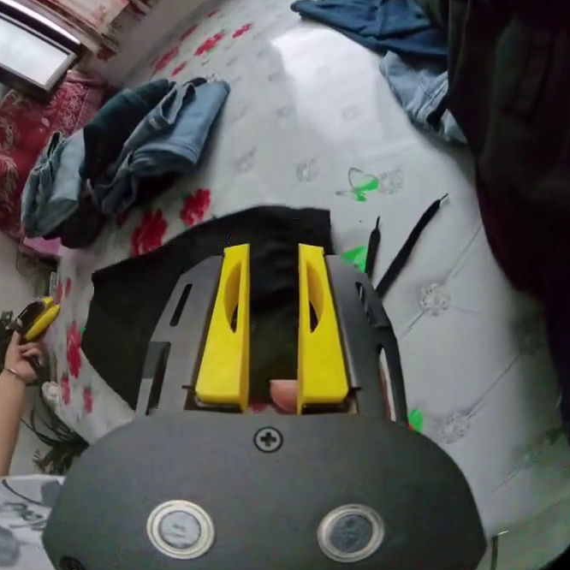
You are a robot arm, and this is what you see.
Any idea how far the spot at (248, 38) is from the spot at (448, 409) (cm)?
90.7
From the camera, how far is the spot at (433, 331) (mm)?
215
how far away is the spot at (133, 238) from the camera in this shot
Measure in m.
0.491
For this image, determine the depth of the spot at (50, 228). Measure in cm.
48.7
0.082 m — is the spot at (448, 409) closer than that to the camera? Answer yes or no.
no
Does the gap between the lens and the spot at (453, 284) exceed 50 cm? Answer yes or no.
no
